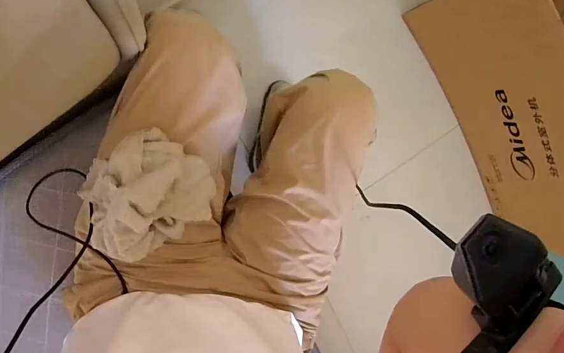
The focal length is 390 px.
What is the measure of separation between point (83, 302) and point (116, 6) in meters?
0.403

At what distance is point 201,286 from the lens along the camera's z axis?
1.741 ft

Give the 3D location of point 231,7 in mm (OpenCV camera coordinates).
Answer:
(-117, -478, 1035)

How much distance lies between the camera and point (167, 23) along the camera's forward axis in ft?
1.599

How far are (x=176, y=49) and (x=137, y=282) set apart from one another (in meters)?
0.319

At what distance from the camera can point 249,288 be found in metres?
0.554

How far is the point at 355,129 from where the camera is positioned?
56.6 centimetres

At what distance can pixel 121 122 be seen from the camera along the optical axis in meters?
0.501

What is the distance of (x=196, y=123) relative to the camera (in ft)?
1.656

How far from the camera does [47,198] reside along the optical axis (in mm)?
580

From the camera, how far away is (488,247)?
12.6cm

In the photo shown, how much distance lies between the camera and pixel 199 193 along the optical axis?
1.674 ft

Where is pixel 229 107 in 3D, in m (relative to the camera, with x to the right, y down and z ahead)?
(-0.070, -0.096, 0.539)

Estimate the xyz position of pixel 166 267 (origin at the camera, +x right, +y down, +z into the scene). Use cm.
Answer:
(-15.9, 12.6, 51.8)
